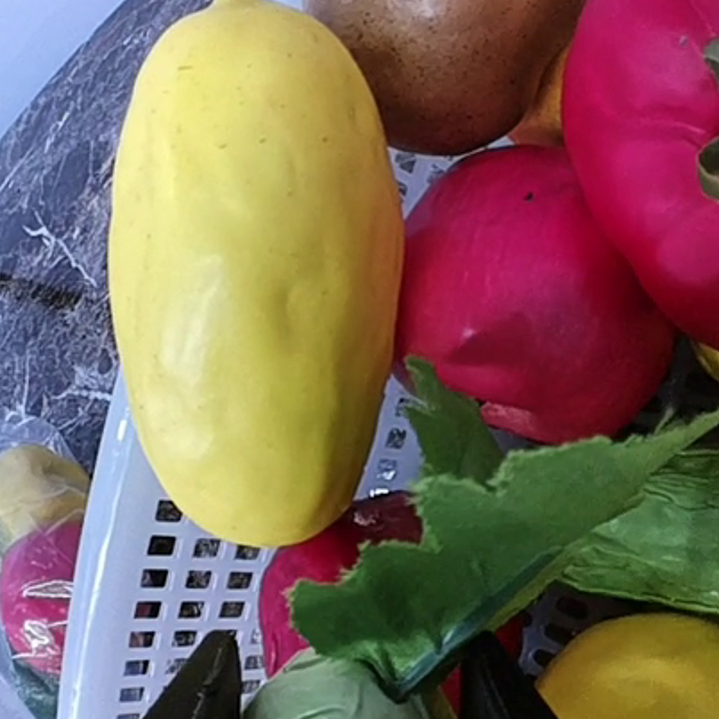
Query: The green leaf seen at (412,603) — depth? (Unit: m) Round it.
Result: 0.08 m
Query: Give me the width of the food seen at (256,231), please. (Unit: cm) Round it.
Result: 5 cm
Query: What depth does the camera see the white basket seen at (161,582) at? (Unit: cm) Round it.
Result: 16 cm
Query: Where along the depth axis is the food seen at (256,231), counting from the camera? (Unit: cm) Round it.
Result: 9 cm
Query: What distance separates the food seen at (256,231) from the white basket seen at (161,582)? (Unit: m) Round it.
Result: 0.12 m
